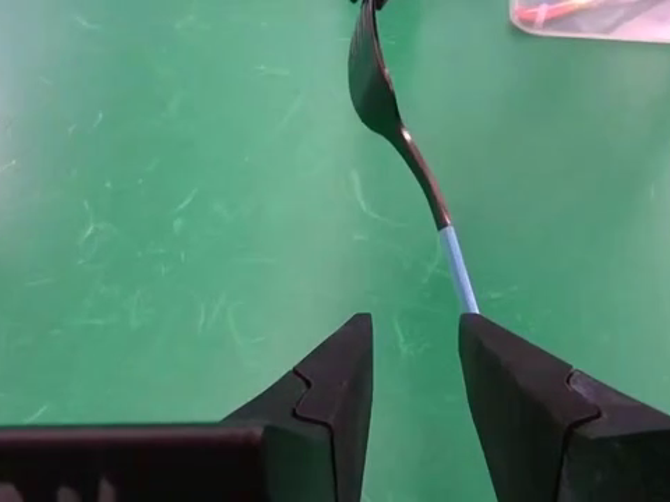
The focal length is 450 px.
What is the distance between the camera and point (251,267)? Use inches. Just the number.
8.8

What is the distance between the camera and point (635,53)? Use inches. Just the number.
12.2

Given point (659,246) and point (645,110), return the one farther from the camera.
point (645,110)

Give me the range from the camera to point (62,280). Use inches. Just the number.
8.9

